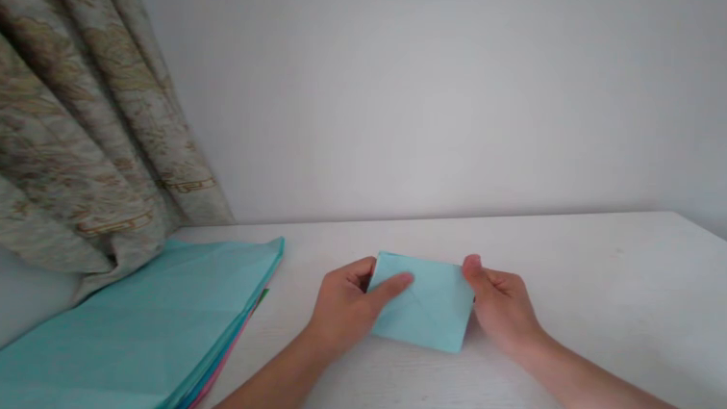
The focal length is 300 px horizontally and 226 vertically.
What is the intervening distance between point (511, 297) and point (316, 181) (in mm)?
474

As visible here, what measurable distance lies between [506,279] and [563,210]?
32.5cm

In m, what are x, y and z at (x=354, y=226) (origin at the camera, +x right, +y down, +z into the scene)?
(-0.013, 0.049, 0.539)

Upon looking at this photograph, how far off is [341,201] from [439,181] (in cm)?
19.7

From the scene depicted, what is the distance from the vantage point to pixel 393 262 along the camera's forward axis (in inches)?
12.19

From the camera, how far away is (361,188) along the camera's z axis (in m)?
0.591

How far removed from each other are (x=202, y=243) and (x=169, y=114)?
0.260 meters

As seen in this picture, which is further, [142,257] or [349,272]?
[142,257]

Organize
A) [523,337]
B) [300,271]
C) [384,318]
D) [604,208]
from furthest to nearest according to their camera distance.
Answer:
1. [604,208]
2. [300,271]
3. [384,318]
4. [523,337]

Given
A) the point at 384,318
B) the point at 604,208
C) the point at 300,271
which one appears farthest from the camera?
the point at 604,208

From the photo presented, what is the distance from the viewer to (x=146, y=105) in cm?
39.1

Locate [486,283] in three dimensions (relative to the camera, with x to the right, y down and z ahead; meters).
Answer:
(0.117, 0.098, 0.278)

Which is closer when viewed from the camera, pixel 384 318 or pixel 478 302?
pixel 478 302

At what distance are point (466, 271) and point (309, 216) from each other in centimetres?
35.1

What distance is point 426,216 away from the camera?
53.7 centimetres

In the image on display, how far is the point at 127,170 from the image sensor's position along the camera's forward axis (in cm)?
38.1

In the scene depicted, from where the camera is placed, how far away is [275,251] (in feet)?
1.550

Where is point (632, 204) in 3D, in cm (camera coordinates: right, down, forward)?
(48.9, 0.2, 48.7)

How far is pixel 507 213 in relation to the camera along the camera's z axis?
517 millimetres

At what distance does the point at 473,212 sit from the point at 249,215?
42.8cm

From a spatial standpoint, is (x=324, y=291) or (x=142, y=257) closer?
(x=324, y=291)

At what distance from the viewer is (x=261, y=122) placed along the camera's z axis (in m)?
0.711

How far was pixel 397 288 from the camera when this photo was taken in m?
0.298
